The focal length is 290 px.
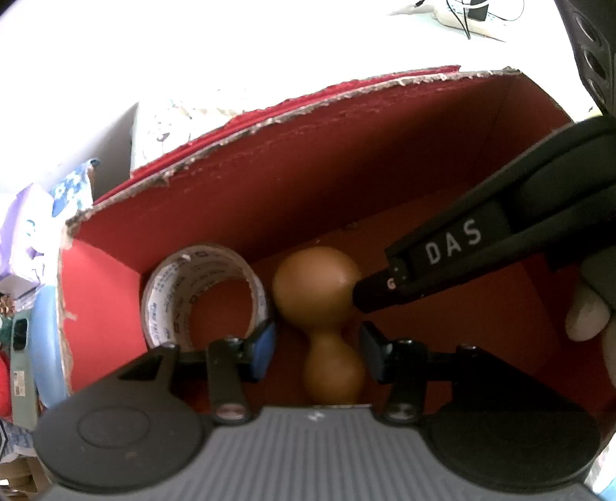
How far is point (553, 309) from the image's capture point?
16.0 cm

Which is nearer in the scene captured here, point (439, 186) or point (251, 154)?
point (251, 154)

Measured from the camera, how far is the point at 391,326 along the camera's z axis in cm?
18.6

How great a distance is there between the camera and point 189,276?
0.635 feet

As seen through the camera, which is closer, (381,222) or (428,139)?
(428,139)

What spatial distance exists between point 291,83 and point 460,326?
0.336 meters

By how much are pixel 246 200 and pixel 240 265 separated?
39 mm

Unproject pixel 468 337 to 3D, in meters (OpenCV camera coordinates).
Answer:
(0.112, 0.061, 0.174)

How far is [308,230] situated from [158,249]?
0.106 m

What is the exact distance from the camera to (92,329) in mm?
107

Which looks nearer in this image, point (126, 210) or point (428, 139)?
point (126, 210)

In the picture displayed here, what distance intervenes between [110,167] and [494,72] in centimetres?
61.1

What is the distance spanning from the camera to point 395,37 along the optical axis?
1.208 feet

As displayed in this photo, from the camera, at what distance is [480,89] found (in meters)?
0.134

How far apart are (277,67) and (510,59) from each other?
0.412 metres

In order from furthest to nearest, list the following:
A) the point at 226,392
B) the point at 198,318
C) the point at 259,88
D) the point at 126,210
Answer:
the point at 259,88, the point at 198,318, the point at 126,210, the point at 226,392

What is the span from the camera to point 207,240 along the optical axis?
0.574ft

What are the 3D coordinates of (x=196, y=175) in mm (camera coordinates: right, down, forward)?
(-52, -35, 126)

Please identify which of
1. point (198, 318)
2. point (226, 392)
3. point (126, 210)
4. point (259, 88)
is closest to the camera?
point (226, 392)

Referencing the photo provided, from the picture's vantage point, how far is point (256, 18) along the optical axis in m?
0.359

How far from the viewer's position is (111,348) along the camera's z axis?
11.6cm

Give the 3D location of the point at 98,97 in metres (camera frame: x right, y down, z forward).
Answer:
(-0.353, -0.258, 0.339)

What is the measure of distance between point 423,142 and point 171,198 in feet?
0.495
